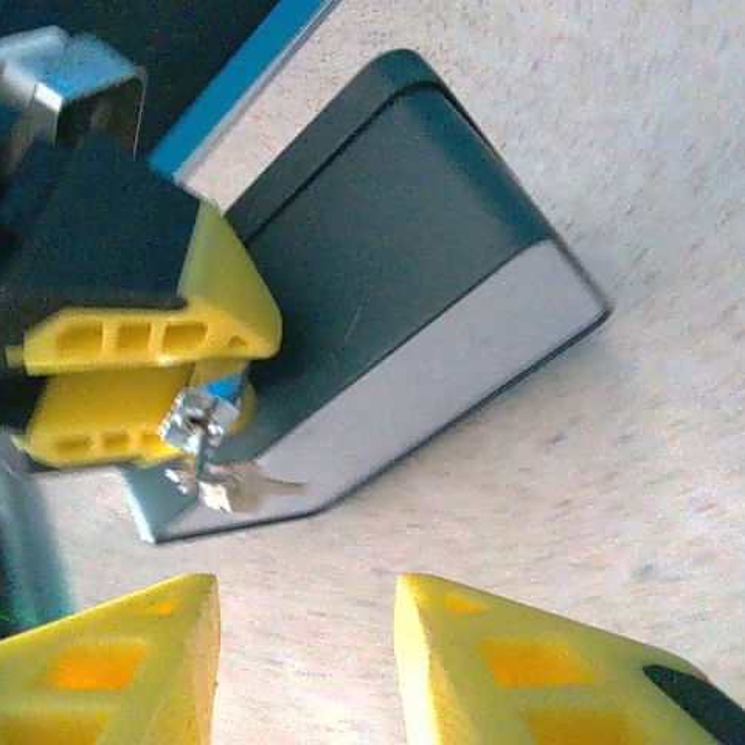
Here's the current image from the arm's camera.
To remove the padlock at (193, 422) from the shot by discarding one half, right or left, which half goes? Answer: left
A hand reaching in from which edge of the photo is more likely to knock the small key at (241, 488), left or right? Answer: left
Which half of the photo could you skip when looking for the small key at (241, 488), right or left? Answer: right
